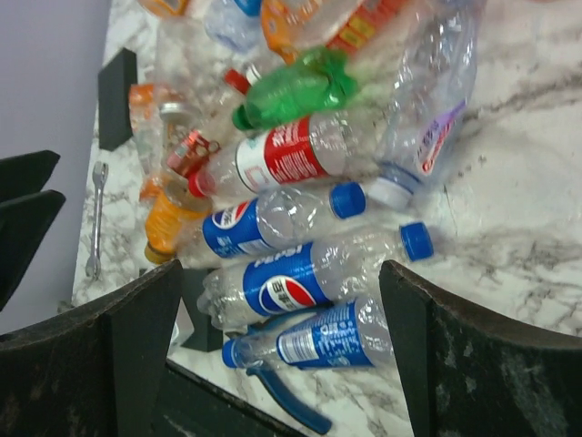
**How far must you still advance to be level with the bottle seen at (334, 268)? I need it in inches.**
3.2 inches

**What is the depth value of the green cap seen at (241, 122)? I need it in inches.**
16.3 inches

**How far to the left or right of where the gripper is pointing is the bottle seen at (334, 268)? I need it in inches.**
1.6 inches to the right

**Where does the green cap seen at (241, 122) sit laterally compared with the fingertips? I need it in inches.**
2.1 inches to the left

